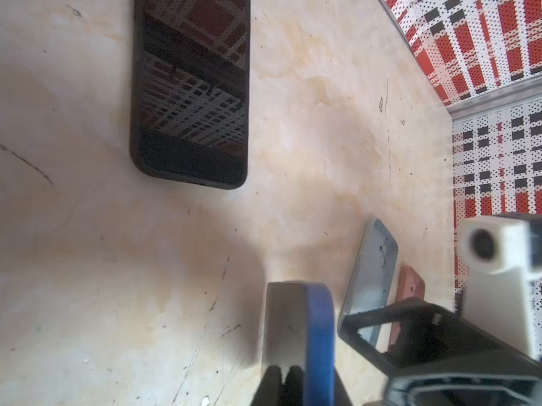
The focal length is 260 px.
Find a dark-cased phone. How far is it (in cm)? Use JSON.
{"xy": [191, 92], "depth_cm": 16.4}
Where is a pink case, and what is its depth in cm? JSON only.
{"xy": [410, 287], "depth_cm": 40.6}
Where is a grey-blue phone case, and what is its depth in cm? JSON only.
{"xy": [369, 279], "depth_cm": 32.8}
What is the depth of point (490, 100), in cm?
64.1
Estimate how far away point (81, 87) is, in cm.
13.3
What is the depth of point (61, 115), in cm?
12.7
